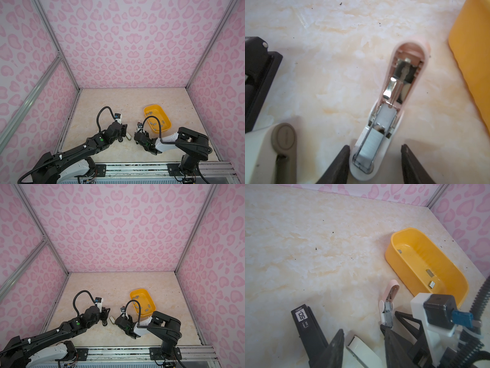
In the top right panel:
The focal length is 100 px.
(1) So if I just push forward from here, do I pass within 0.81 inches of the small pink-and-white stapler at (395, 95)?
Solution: No
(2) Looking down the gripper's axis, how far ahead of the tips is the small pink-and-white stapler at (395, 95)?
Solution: Approximately 1.3 centimetres
